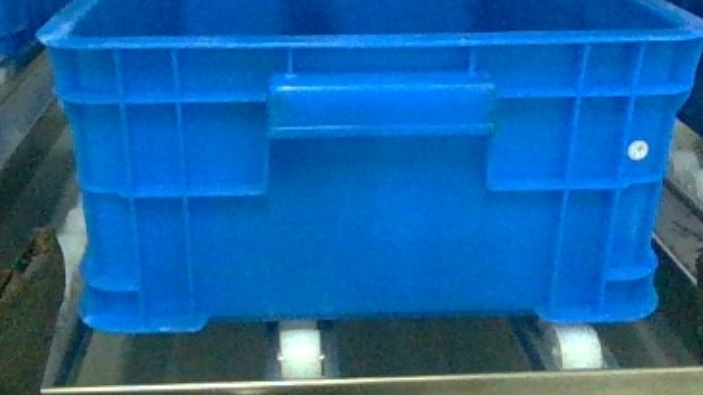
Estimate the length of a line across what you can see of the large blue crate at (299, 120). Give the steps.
Physical size ≈ 28.8 cm
Endpoints: (72, 126), (675, 112)
Size in the image = √((675 − 72)² + (126 − 112)²) = 603 px
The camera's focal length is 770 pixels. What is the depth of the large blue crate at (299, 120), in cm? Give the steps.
Distance = focal length × physical size / size in the image = 770 × 28.8 / 603 = 36.8 cm
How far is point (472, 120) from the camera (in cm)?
35.1
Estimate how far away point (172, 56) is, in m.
0.346
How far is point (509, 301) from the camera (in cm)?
40.6
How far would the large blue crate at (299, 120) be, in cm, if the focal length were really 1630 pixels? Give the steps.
Distance = focal length × physical size / size in the image = 1630 × 28.8 / 603 = 77.9 cm
